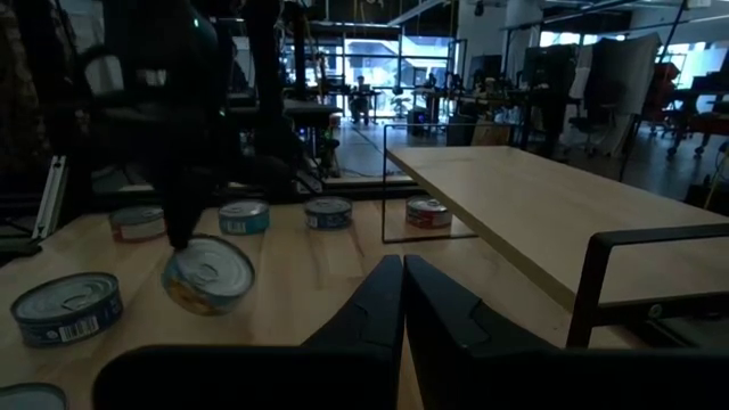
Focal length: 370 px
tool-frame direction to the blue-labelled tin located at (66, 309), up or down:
down
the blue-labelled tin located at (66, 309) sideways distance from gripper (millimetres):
left by 297
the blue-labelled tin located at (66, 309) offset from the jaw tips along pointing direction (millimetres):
194
